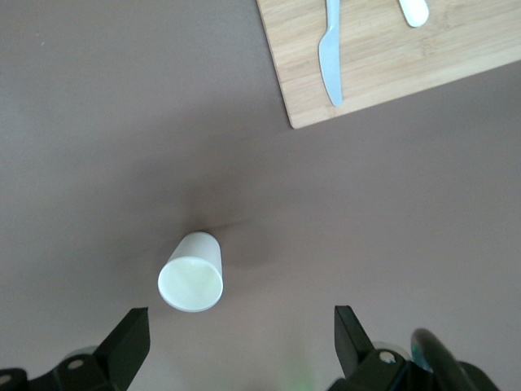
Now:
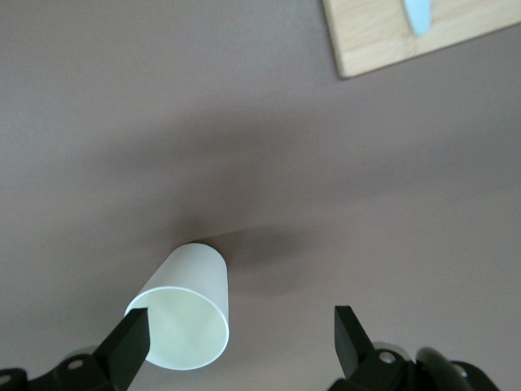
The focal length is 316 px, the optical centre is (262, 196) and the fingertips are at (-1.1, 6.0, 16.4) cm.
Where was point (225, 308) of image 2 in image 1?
[220, 272]
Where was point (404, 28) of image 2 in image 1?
[327, 102]
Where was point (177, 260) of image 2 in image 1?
[187, 243]
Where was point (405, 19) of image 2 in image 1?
[328, 96]
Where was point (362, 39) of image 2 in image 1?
[303, 107]
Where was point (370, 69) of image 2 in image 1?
[309, 124]
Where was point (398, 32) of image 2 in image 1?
[324, 103]
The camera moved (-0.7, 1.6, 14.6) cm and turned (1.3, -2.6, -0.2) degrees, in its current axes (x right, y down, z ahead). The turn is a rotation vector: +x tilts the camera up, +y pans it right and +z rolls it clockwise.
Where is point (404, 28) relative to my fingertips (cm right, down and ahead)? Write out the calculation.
In image 1: (327, 102)
Lens distortion: small
Corrected for the turn = (327, 102) rotated by (-1.3, 2.6, 0.2) degrees = (342, 109)
Shift in y = 109 − 28 = 81 px
Pixels from centre = 109 − 196 = -87 px
Depth = (focal length × move down − pixels from centre × move ahead) / shift = (316 × 1.6 − (-87) × 14.6) / 81 = (505.6 − (-1270.2)) / 81 = 1775.8 / 81 = 21.9 cm
Right of the camera ≈ 10.1 cm
Down from the camera ≈ -11.7 cm
Offset = (right, down, depth) − fingertips = (10.1, -11.7, 21.9) − (-1.1, 6.0, 16.4) = (11.2, -17.7, 5.5) cm
Between the fingers? no
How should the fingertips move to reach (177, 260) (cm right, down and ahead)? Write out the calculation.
In image 1: (187, 243)
Lens distortion: small
Corrected for the turn = (187, 243) rotated by (-1.3, 2.6, 0.2) degrees = (202, 250)
Shift in x = 202 − 177 = 25 px
Pixels from centre = 202 − 262 = -60 px
Depth = (focal length × move right − pixels from centre × move ahead) / shift = (316 × (-0.7) − (-60) × 14.6) / 25 = (-221.2 − (-876)) / 25 = 654.8 / 25 = 26.2 cm
Right of the camera = (x − centre x) × depth / focal length = (177 − 262) × 26.2 / 316 = -7.0 cm
Down from the camera = (y − centre y) × depth / focal length = (260 − 196) × 26.2 / 316 = 5.3 cm
Offset = (right, down, depth) − fingertips = (-7.0, 5.3, 26.2) − (-1.1, 6.0, 16.4) = (-5.9, -0.7, 9.8) cm
Between the fingers? no
